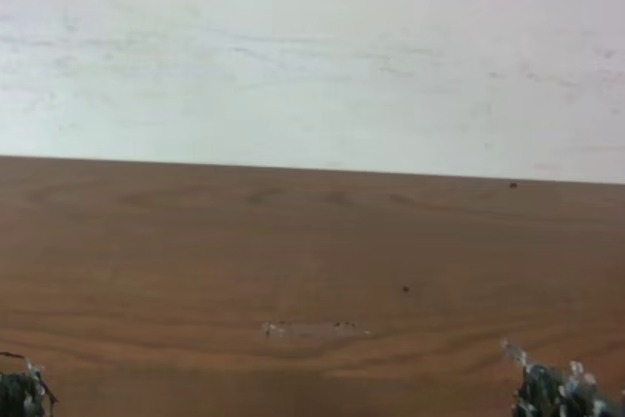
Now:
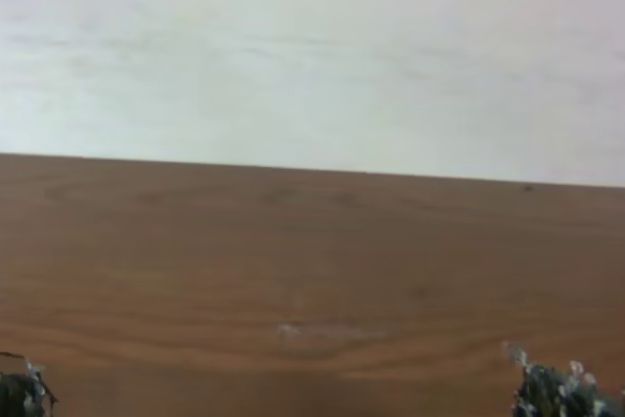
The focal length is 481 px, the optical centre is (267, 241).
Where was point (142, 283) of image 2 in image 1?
[129, 284]
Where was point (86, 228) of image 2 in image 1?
[72, 229]
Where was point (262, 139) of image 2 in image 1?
[249, 139]
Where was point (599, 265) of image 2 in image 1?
[584, 261]
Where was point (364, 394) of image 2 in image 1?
[352, 392]
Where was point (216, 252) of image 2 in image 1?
[203, 252]
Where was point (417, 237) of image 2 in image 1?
[404, 235]
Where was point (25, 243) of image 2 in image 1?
[10, 245]
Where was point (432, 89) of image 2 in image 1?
[418, 88]
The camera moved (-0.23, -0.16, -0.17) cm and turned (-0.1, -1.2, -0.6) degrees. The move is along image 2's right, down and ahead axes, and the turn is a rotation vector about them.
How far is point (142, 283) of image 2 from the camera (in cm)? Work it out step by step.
Same point in image 1: (129, 284)
Lens distortion: small
Without the rotation = (129, 284) rotated by (0.1, 1.2, 0.6) degrees = (139, 282)
Parallax in x = 139 - 142 = -3 px, too small to triangulate
Estimated depth ≈ 40.1 cm
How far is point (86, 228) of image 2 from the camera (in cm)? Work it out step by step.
Same point in image 1: (72, 229)
Lens distortion: small
Without the rotation = (72, 229) rotated by (0.1, 1.2, 0.6) degrees = (84, 226)
Parallax in x = 84 - 86 = -2 px, too small to triangulate
Estimated depth ≈ 47.1 cm
